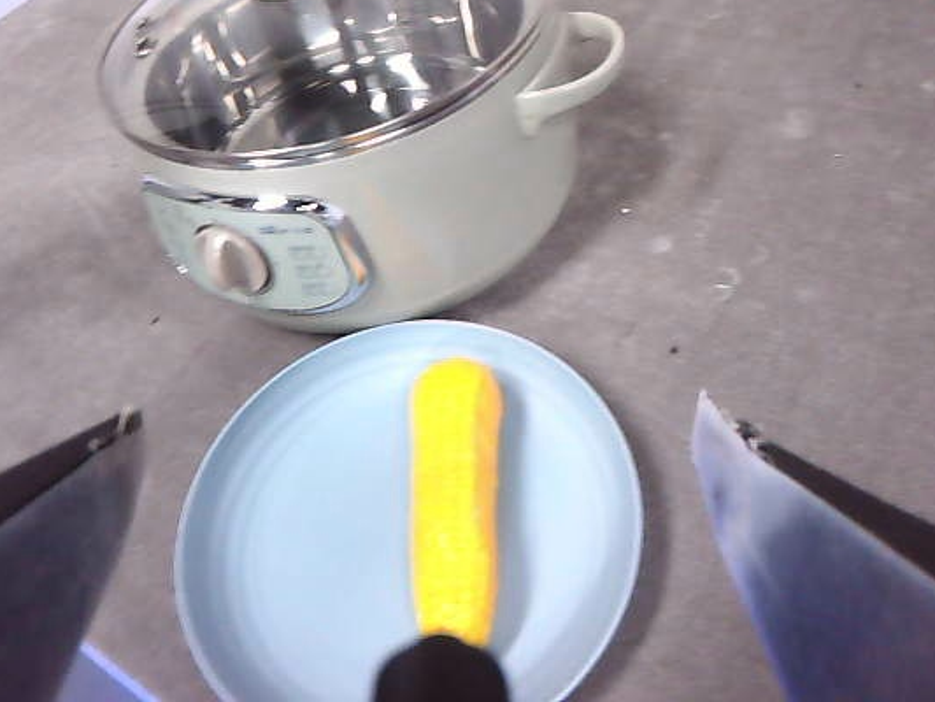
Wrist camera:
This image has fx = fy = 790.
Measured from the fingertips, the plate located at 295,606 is 23.8 cm away.
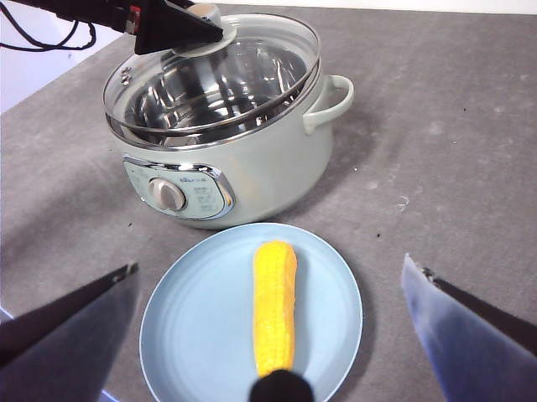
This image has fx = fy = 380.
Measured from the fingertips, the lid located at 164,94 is 39.3 cm away.
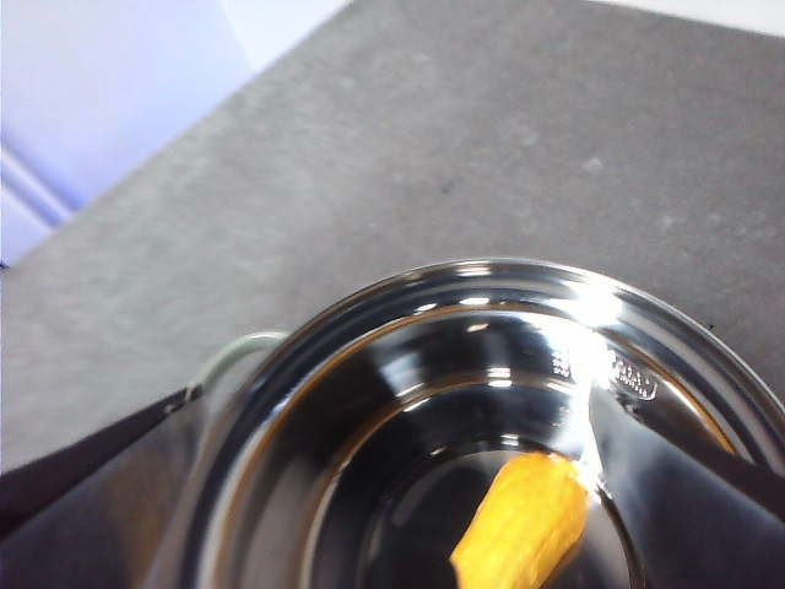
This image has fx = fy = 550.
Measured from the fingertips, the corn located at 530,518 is 13.1 cm away.
